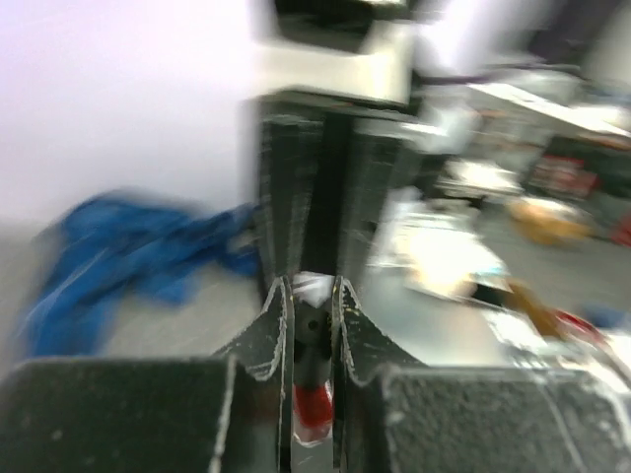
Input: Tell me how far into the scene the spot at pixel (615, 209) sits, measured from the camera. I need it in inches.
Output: About 140.1 in.
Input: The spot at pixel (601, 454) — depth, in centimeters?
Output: About 3.0 cm.
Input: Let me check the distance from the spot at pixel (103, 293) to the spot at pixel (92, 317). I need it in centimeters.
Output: About 4.7 cm.
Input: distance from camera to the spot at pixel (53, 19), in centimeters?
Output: About 55.7 cm.
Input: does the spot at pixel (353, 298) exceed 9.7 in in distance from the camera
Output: No.
